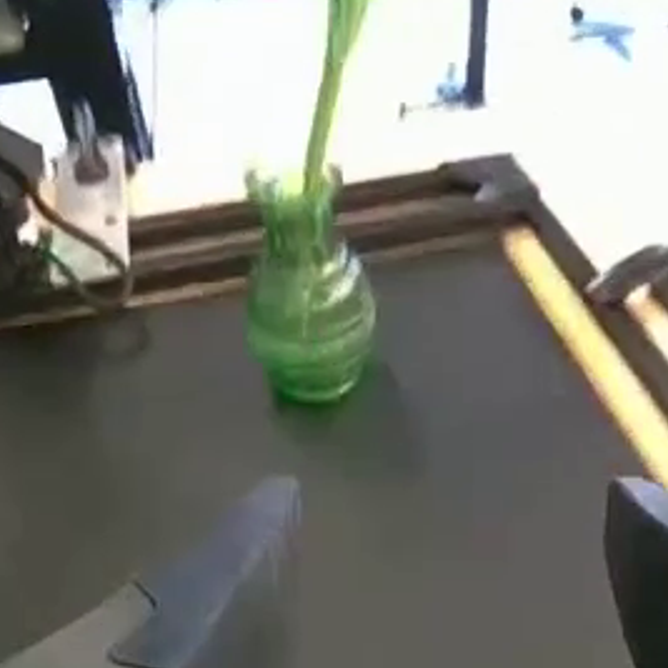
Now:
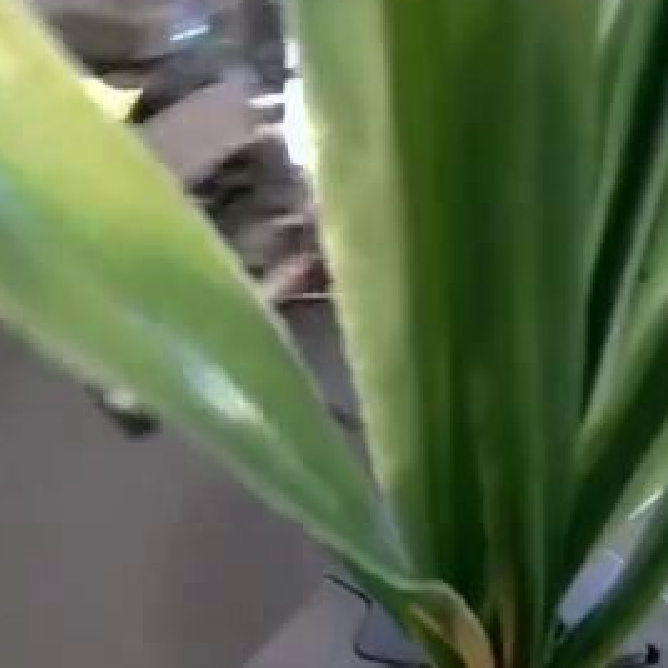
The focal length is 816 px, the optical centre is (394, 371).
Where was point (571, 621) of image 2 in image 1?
on the gripper
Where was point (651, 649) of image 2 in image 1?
on the gripper
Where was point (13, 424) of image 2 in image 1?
out of view
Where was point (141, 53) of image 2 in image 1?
out of view
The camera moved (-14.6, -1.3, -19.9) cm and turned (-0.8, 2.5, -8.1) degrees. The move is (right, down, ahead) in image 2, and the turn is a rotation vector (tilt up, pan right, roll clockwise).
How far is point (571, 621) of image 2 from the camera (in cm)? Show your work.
Match in image 1: it moves with the camera, so can't triangulate
Depth by eye ≈ 6.8 cm
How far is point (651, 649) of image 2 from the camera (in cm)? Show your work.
Match in image 1: it moves with the camera, so can't triangulate
Depth by eye ≈ 6.5 cm
